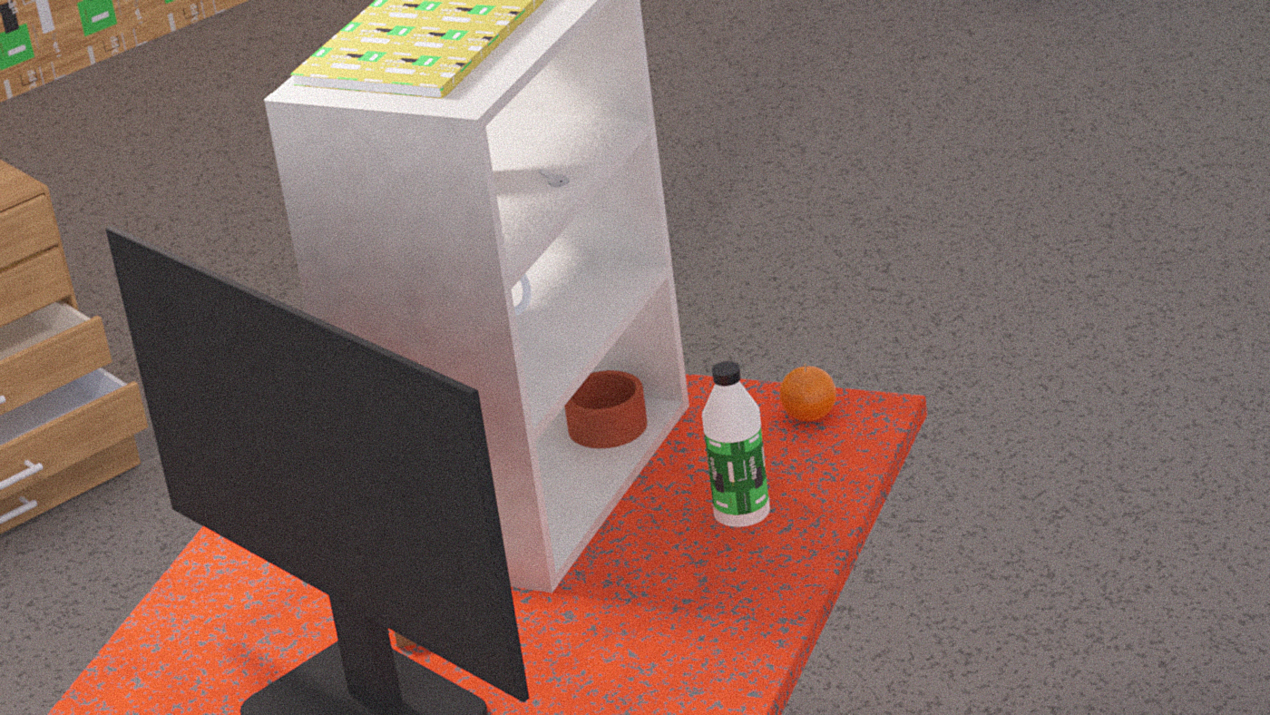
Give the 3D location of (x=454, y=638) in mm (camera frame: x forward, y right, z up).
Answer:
(2564, -168, -261)

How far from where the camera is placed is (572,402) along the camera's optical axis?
312.8cm

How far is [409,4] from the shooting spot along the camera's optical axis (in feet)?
9.411

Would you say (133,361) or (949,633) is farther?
(133,361)

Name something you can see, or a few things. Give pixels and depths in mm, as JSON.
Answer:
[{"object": "key", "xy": [554, 179], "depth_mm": 2907}, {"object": "bottle", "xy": [735, 450], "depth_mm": 2937}]

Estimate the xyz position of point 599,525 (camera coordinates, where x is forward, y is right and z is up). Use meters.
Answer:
(3.015, -0.039, -0.184)

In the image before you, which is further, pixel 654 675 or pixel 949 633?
pixel 949 633

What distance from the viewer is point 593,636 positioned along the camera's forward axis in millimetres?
2845

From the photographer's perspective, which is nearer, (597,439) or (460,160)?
(460,160)

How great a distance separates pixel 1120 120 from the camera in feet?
17.772

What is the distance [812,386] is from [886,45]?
282.5cm

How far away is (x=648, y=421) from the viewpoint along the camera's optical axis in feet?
10.387

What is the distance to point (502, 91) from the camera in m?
2.688

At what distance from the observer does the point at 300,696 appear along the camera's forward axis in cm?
279.7

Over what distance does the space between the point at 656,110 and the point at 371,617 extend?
10.298 feet

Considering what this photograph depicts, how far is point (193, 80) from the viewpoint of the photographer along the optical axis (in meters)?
6.093

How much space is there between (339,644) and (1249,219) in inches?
107.09

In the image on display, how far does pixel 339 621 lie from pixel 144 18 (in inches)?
149.09
